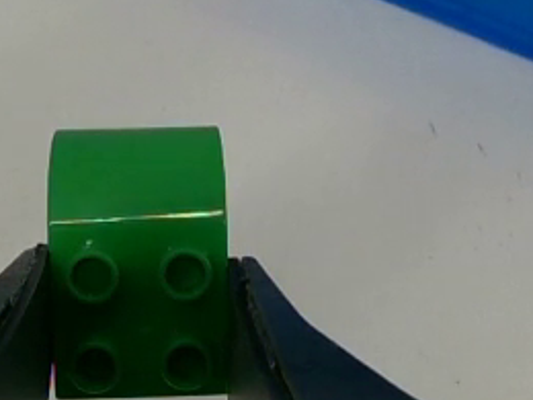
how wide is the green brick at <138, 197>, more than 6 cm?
no
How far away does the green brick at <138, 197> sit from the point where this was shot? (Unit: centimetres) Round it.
approx. 14 cm
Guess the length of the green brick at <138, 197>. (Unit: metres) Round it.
approx. 0.05 m
